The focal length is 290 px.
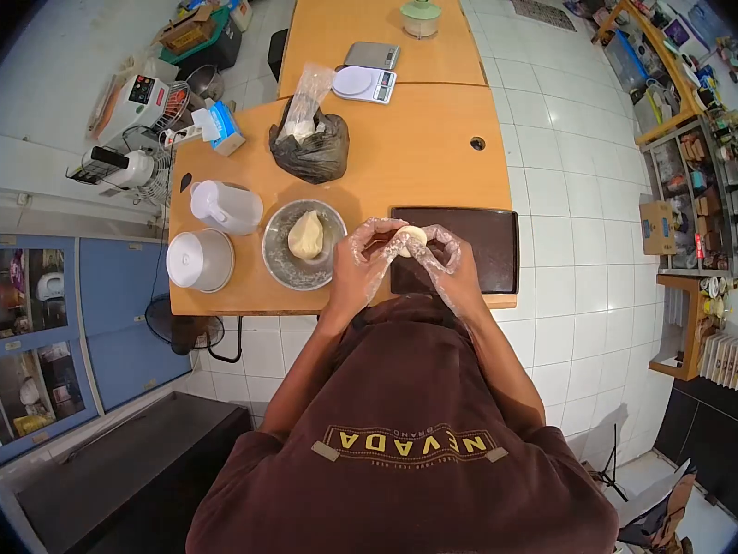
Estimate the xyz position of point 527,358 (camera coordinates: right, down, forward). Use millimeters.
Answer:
(918, 464, 1408)

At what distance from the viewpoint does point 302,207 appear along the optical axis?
0.747 meters

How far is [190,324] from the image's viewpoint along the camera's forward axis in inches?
54.17

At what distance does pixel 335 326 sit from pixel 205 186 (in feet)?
1.875

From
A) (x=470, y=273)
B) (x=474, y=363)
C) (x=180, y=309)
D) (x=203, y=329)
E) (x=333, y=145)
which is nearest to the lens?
(x=470, y=273)

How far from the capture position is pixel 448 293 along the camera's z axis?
343 millimetres

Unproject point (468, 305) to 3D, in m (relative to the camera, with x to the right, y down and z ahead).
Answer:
(0.127, 0.036, 0.347)

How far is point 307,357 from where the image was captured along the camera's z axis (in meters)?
0.372

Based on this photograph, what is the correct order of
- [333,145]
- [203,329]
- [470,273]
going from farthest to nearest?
[203,329] → [333,145] → [470,273]

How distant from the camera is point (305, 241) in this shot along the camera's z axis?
755 mm

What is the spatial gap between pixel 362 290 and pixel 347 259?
4.3 cm

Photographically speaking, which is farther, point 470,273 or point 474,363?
point 474,363

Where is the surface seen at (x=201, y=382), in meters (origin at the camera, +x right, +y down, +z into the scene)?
(-1.137, 0.698, 1.581)

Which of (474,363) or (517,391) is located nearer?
(517,391)

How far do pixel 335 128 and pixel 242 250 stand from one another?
1.521ft

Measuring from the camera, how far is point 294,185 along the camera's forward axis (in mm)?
815

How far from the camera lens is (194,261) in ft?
2.347

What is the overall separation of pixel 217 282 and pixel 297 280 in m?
0.303

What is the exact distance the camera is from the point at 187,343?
1.358 m

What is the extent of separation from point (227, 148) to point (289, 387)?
79.8 cm

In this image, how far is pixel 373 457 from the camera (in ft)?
0.674

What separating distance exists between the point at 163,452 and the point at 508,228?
1708mm

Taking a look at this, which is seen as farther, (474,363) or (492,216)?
(492,216)
